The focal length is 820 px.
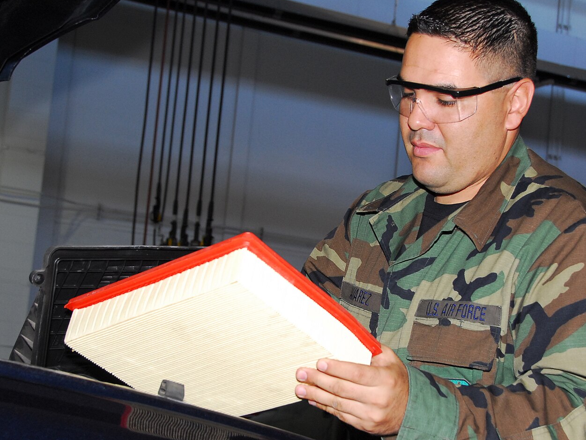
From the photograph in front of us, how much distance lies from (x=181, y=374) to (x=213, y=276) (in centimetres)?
23

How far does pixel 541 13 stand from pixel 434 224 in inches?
296

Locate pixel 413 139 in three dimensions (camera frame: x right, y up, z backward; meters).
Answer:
(0.23, 0.16, -1.59)

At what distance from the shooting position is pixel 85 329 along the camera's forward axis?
3.21ft

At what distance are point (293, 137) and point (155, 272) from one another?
23.0ft

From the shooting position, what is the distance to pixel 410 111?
1.58m

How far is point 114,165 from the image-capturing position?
7298 mm

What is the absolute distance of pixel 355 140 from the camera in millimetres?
8111

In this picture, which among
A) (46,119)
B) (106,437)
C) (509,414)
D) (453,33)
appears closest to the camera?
(106,437)

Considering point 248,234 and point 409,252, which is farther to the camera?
point 409,252

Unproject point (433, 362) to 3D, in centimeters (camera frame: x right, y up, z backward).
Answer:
(25, -26, -145)

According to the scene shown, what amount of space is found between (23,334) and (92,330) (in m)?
0.64

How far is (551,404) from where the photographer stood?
3.94 ft

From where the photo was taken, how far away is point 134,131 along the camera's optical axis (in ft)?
24.0

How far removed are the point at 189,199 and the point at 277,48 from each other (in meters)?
1.99

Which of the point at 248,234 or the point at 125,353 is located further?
the point at 125,353

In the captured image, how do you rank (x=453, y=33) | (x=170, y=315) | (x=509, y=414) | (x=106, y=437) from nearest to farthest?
1. (x=106, y=437)
2. (x=170, y=315)
3. (x=509, y=414)
4. (x=453, y=33)

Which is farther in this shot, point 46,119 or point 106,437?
point 46,119

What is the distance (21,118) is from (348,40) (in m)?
2.79

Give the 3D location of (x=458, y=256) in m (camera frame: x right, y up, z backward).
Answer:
(0.31, -0.07, -1.54)

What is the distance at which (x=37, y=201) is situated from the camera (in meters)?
6.82

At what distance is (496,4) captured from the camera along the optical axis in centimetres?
161

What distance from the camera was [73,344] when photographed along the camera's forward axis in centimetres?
102
